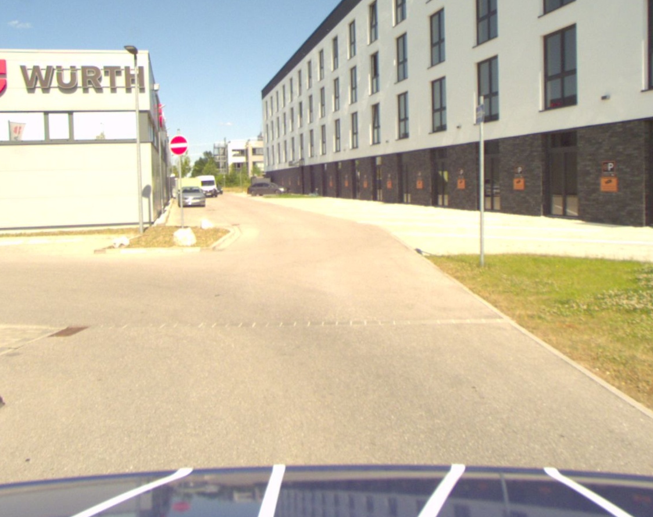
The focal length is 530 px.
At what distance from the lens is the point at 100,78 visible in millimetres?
18298

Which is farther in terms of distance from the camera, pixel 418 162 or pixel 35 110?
pixel 418 162

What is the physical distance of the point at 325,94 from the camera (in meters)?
43.5

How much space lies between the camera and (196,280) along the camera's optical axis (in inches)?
383

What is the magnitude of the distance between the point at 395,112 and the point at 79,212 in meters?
18.2

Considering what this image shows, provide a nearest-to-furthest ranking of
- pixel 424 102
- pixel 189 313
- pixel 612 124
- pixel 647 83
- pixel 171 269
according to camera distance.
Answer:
pixel 189 313
pixel 171 269
pixel 647 83
pixel 612 124
pixel 424 102

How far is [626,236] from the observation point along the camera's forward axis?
14.3 m

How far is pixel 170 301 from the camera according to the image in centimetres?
834

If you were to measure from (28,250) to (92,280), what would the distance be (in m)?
5.74

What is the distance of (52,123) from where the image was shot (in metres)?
18.5

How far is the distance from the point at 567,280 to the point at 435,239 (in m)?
5.60

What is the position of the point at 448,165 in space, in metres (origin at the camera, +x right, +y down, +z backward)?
(5.48, -4.32, -24.53)

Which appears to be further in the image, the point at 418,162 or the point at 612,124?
the point at 418,162

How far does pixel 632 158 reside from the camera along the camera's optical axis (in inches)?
589

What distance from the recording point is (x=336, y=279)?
9.48m

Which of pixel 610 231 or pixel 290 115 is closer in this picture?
pixel 610 231

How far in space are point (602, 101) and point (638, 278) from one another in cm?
883

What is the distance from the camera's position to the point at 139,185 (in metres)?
19.3

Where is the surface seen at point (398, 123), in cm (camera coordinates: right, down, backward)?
(396, -765, -2981)

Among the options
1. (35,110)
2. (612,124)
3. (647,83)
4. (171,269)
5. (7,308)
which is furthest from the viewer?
(35,110)

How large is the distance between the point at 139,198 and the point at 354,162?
24.0 m

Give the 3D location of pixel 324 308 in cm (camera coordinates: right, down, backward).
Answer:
(-7, 68, -760)

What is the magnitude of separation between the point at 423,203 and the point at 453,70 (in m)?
6.84
